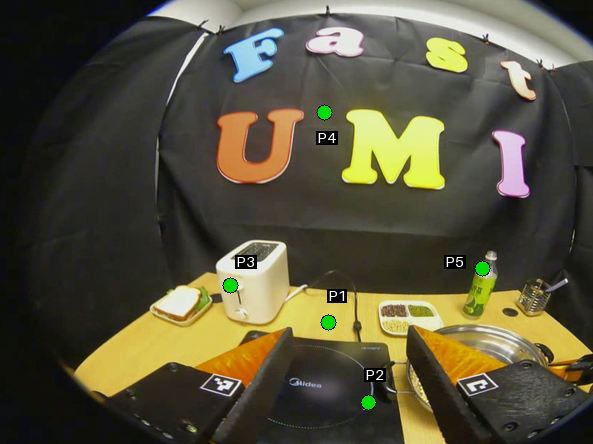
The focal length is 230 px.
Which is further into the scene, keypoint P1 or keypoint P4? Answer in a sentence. Keypoint P4 is farther.
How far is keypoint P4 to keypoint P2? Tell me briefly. 83.0 cm
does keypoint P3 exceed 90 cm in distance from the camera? no
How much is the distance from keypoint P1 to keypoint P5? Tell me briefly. 38.0 cm
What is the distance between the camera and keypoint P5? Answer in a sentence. I'd say 36.3 cm.
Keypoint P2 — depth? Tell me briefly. Depth: 19.4 cm.
